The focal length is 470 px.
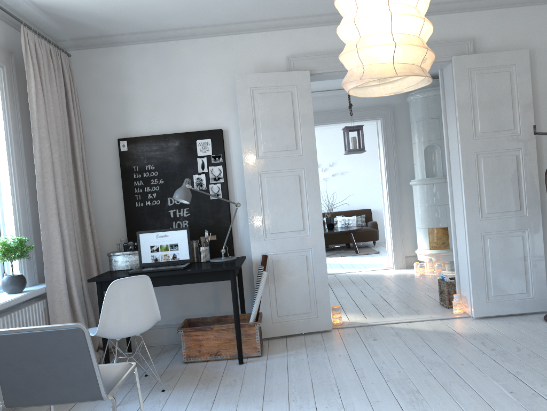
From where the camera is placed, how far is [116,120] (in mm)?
4323

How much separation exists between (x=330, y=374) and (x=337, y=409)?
1.74 feet

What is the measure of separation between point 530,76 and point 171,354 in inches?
156

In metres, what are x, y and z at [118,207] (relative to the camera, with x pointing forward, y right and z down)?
(4.35, -1.42, -0.06)

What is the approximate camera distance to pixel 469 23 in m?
4.25

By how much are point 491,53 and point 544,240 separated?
1.74m

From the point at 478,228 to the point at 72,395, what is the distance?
11.6 feet

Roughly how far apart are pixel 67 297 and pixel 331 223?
6.97 metres

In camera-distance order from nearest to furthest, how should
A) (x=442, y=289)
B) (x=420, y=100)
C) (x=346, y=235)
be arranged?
(x=442, y=289), (x=420, y=100), (x=346, y=235)

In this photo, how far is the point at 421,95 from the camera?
674cm

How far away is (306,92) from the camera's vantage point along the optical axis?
4212 millimetres

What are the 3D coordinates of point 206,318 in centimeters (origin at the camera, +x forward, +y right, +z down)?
(406, -57, 89)

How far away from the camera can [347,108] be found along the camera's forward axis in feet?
23.9

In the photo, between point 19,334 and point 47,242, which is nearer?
point 19,334

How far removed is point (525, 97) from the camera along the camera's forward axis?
165 inches

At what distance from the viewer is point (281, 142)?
13.7ft

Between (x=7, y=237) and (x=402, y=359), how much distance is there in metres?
2.92

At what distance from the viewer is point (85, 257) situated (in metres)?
4.05

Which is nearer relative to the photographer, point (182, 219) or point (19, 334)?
point (19, 334)

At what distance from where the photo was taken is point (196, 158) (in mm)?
4266

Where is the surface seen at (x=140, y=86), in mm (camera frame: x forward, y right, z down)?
(4312, -1208, -1156)

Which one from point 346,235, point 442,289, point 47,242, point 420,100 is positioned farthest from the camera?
point 346,235
